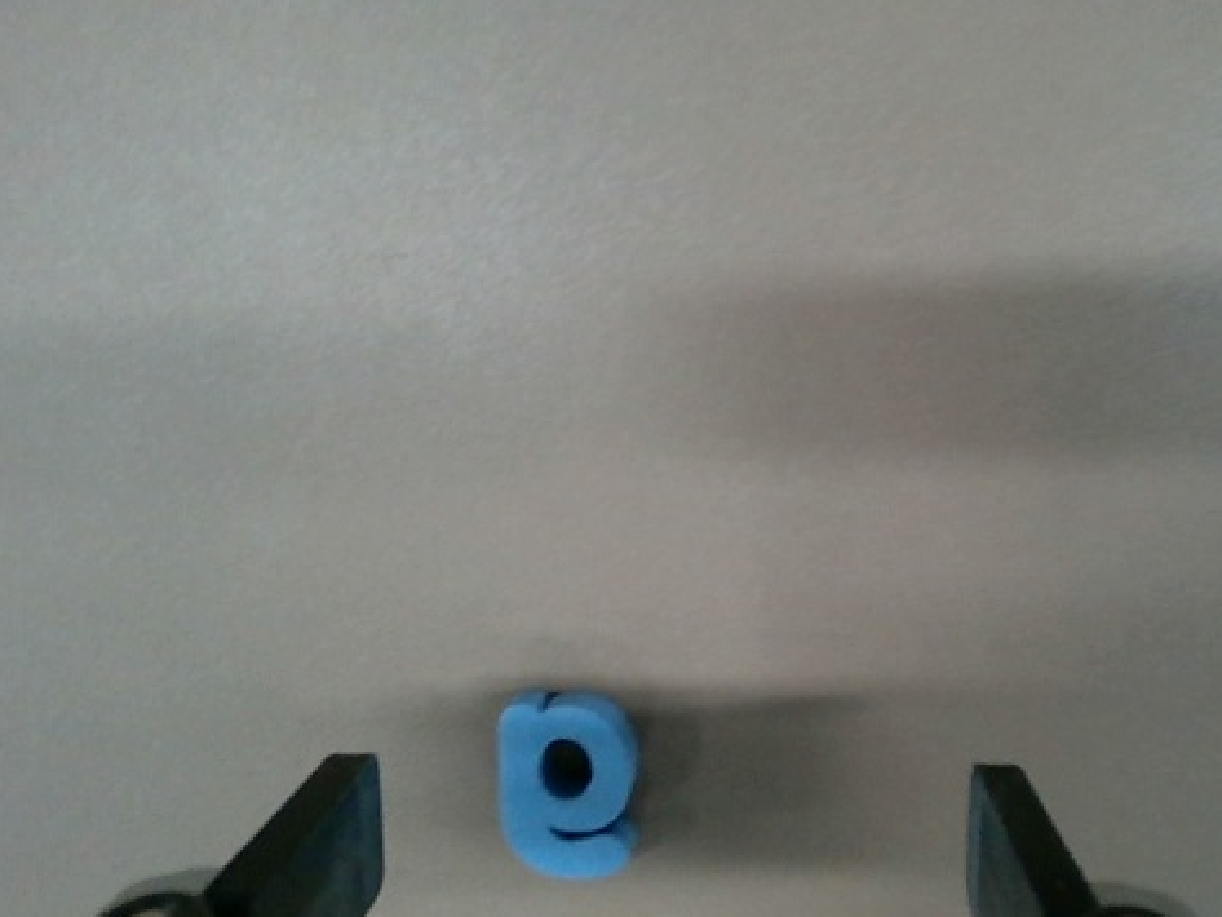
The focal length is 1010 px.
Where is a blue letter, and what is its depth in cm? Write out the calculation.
Pixel: (567, 745)
Edge pixels: (499, 785), (634, 785)
Size in the image = 634 − 499 = 135 px
True size ≈ 2.4 cm
Distance from the camera = focal length × true size ÷ size in the image = 1010 × 2.4 ÷ 135 = 18.0 cm
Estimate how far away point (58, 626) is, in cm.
18.7
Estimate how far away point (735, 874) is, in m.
0.186
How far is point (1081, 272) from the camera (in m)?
0.166
